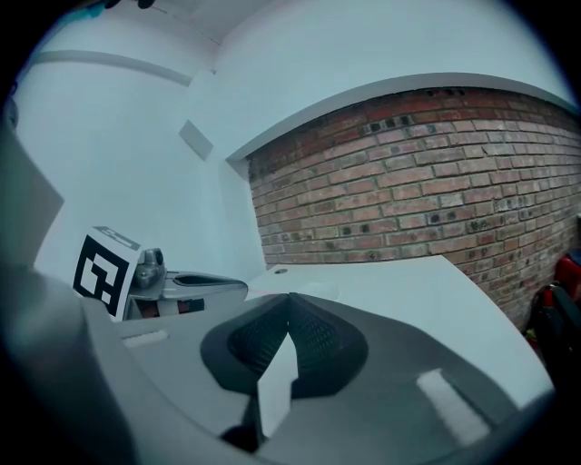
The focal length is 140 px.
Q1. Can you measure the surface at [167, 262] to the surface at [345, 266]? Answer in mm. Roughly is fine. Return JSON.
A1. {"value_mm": 844}

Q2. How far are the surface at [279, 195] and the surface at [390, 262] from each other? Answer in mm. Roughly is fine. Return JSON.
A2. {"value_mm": 616}

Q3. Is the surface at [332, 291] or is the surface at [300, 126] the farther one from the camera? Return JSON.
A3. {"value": "surface at [300, 126]"}

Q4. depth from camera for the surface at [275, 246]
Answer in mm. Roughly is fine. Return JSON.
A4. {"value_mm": 785}

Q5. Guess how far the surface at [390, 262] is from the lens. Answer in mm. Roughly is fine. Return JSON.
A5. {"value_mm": 474}

